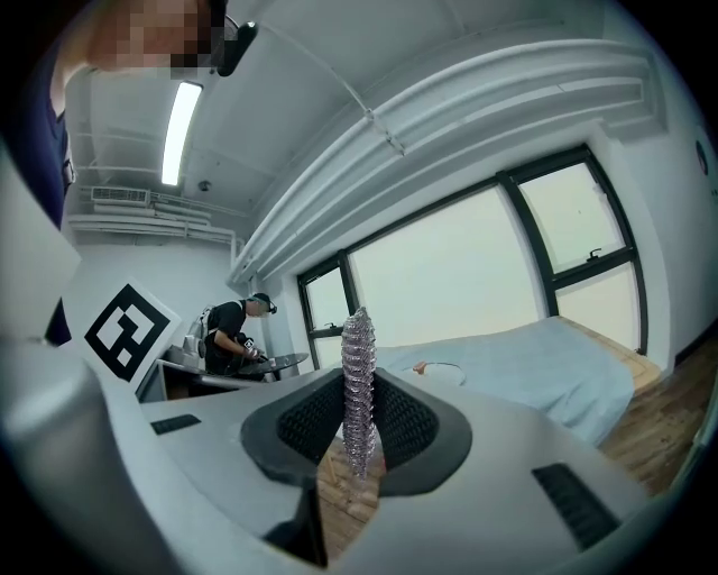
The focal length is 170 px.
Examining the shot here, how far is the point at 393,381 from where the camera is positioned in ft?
0.269

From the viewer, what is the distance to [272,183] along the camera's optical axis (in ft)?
7.574

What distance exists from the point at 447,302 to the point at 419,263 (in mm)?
420

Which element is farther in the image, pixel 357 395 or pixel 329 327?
pixel 329 327

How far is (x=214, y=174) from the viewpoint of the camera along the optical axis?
1748mm

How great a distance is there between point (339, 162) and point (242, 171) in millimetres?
1960

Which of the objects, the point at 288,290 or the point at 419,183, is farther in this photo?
the point at 288,290

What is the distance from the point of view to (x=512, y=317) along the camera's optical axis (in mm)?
968

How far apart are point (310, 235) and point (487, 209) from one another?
1.741 metres

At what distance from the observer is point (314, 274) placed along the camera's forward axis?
228.1 cm

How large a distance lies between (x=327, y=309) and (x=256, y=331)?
1431 mm

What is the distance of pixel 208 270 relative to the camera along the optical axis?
2300mm

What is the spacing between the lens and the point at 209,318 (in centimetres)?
121.2

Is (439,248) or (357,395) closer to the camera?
(357,395)

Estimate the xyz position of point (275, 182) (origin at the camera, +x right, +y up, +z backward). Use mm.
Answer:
(-1252, 1570, -2241)

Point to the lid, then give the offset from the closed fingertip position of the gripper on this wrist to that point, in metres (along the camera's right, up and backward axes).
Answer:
(439,372), offset (0.335, -0.298, -0.477)

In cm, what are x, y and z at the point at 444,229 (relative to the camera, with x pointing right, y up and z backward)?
(74.9, 45.8, -129.6)

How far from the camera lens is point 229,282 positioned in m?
2.555
